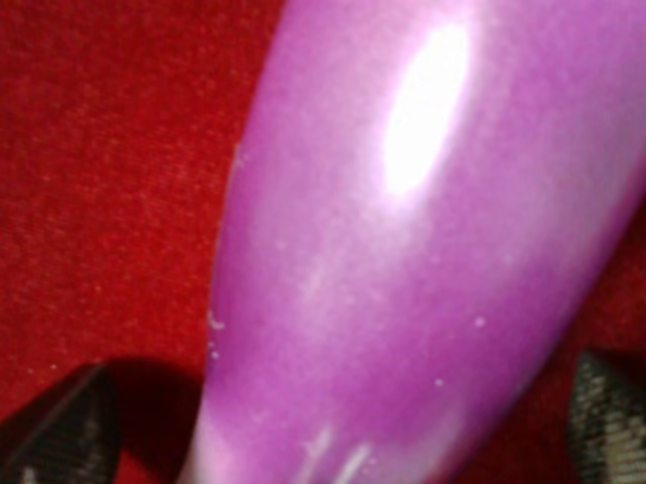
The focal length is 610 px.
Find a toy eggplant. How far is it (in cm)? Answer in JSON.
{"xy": [438, 182], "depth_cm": 6.3}
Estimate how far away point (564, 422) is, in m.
0.13
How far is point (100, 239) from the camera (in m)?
0.12
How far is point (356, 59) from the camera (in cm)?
6.5
